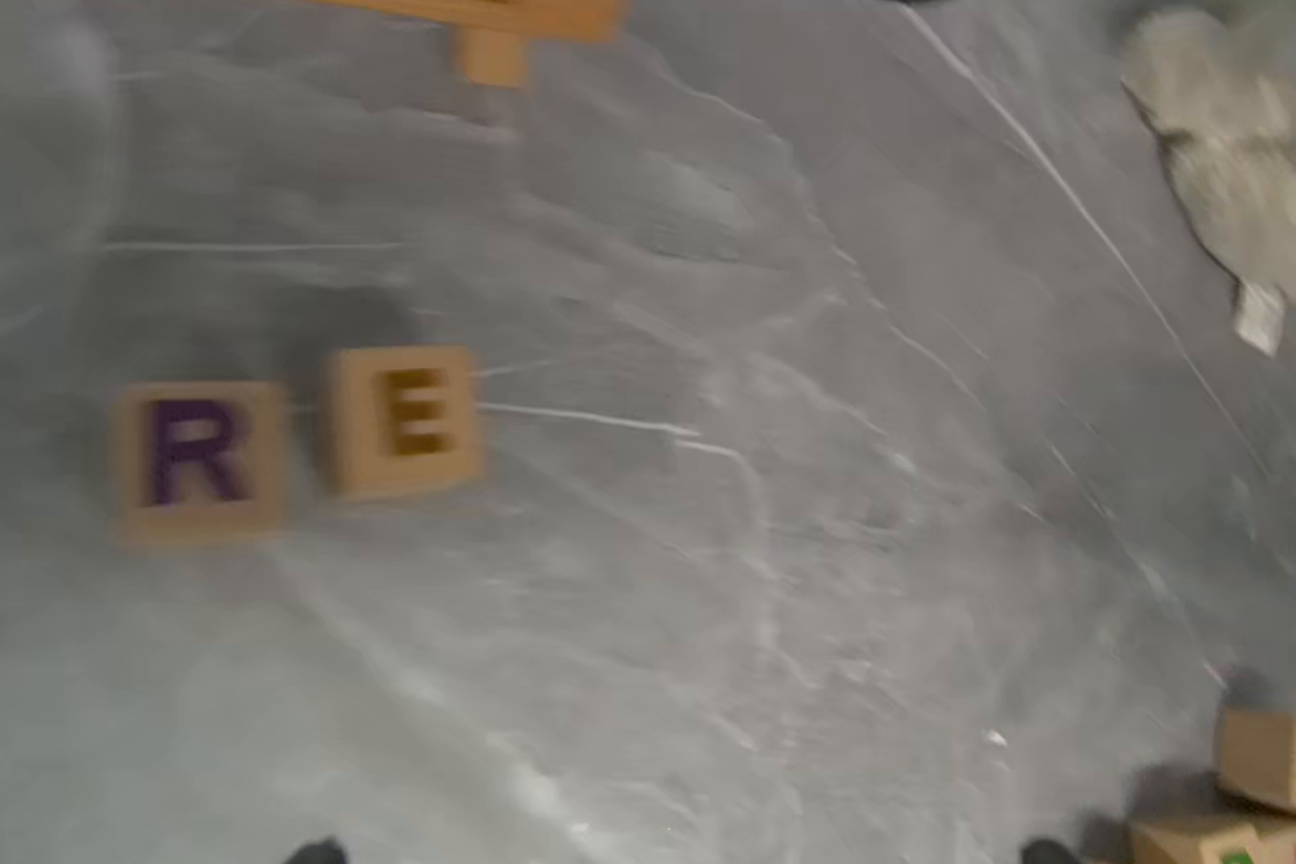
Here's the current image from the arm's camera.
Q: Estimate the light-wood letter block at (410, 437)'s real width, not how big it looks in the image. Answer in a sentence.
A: It measures about 3.0 centimetres.
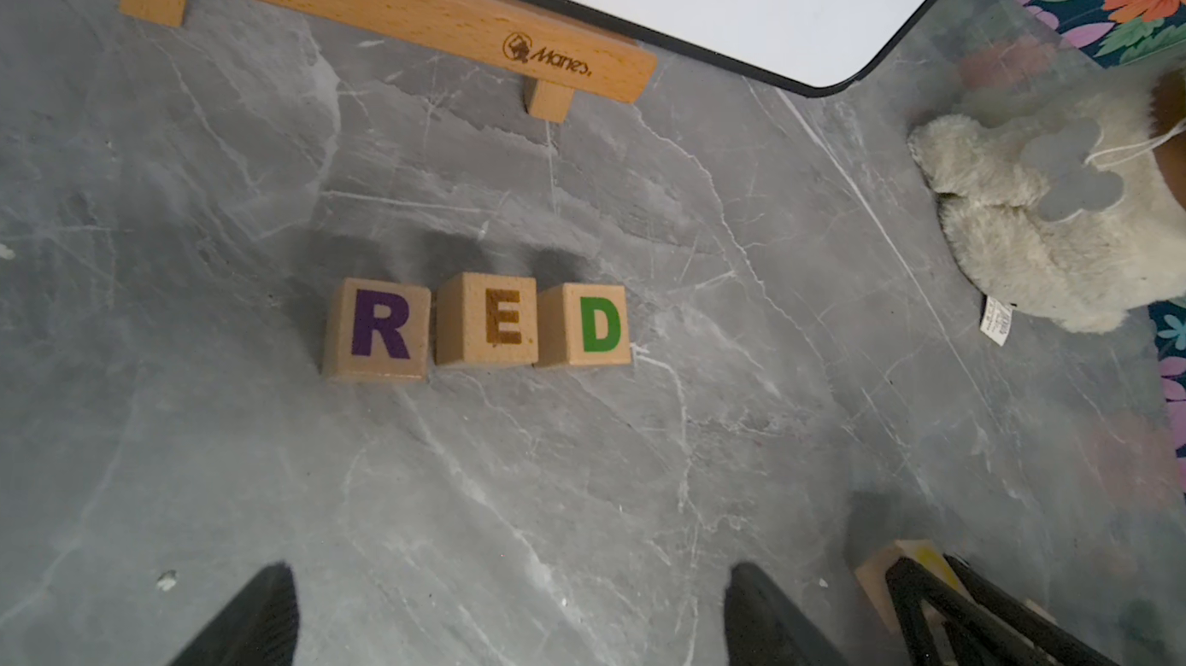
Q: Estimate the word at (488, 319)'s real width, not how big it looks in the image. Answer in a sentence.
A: It measures about 3.1 centimetres.
